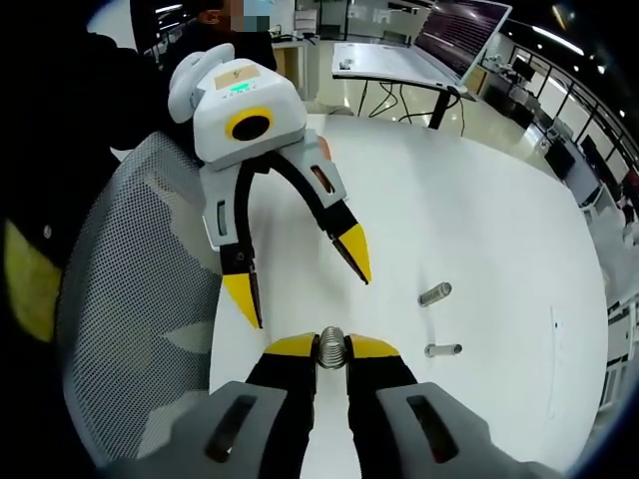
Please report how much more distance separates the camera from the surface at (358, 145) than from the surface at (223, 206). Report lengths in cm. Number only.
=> 22.6
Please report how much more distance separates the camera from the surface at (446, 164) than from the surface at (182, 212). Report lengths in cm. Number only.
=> 14.9
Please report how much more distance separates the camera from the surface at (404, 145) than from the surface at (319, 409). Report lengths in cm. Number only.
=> 20.2
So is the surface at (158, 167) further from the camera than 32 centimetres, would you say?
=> no
